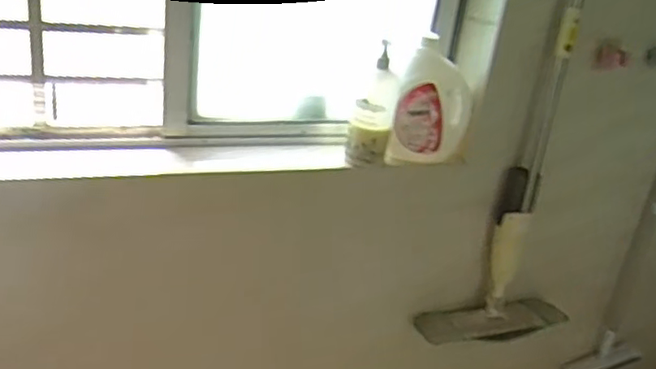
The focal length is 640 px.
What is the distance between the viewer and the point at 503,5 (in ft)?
4.266

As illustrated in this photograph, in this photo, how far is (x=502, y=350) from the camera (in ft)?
6.132

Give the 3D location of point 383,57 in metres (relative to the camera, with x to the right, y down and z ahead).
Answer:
(0.110, -0.251, 1.259)

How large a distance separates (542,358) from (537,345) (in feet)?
0.163

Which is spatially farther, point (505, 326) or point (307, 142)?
point (505, 326)

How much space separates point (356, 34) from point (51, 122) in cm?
65.7

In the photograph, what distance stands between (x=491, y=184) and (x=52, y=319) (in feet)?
3.566

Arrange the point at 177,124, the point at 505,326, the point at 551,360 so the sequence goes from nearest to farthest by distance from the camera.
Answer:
the point at 177,124
the point at 505,326
the point at 551,360

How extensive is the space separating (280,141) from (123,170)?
332 mm

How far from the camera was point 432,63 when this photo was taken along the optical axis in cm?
131.4

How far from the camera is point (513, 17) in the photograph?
1426 mm

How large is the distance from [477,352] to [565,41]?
2.960ft

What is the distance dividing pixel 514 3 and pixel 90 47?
924mm

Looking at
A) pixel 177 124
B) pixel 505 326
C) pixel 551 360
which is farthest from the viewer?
pixel 551 360

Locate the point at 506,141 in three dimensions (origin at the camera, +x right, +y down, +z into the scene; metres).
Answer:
(0.411, -0.100, 1.470)

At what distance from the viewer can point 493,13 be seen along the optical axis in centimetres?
132.3

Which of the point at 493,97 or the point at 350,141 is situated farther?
the point at 493,97

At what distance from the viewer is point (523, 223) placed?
1.463 metres

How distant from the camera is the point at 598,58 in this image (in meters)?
1.438

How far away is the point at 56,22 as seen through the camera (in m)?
1.251

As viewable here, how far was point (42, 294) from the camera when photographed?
1491 mm

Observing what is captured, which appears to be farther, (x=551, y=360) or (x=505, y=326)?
(x=551, y=360)

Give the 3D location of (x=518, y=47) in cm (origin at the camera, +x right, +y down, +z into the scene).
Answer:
(42.3, -30.4, 141.6)
